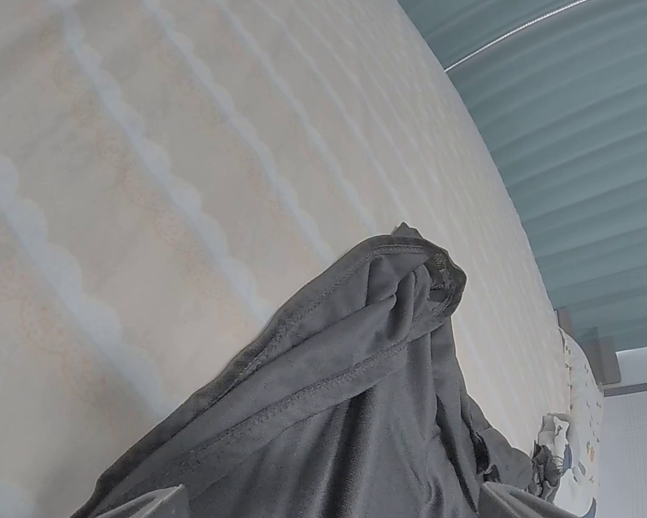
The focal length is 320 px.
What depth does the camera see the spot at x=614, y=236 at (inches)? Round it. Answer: about 47 inches
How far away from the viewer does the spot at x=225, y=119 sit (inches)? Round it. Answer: about 8 inches
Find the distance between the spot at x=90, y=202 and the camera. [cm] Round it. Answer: about 13 centimetres
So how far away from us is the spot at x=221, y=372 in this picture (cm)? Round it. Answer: about 15 centimetres
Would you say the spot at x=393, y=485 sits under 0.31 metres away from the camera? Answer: yes
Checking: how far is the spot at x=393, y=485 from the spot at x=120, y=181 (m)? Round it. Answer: about 0.26 metres
